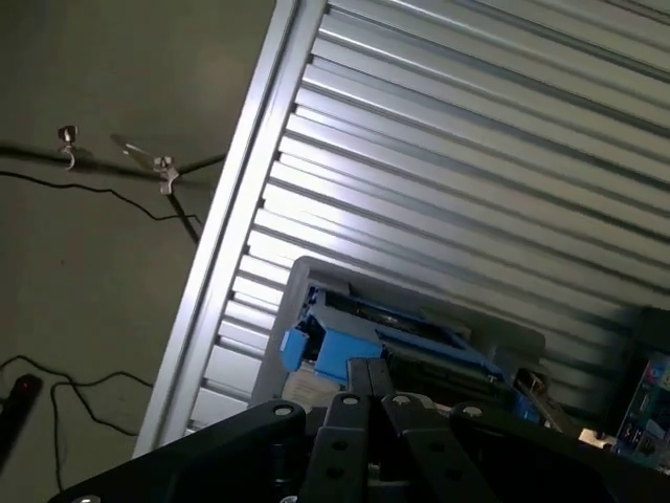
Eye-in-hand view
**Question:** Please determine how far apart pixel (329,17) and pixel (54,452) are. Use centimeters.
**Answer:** 153.9 cm.

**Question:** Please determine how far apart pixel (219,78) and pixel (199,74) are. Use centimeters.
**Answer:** 6.0 cm.

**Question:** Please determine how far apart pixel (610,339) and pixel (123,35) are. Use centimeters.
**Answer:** 140.5 cm.

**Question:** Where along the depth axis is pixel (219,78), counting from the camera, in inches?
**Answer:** 46.6 in.

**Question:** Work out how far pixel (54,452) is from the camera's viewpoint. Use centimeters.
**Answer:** 129.0 cm.

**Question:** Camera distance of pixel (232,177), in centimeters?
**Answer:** 33.5 cm.

